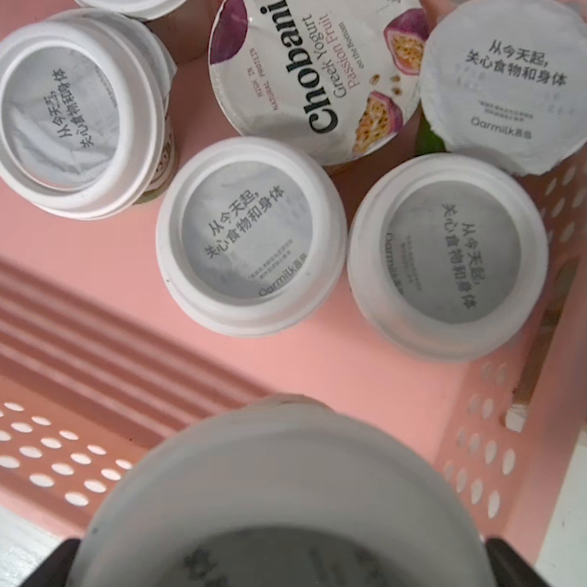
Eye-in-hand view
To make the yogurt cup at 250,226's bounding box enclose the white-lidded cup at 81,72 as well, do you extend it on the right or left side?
left

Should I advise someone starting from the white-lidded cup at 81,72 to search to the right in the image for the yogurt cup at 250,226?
yes

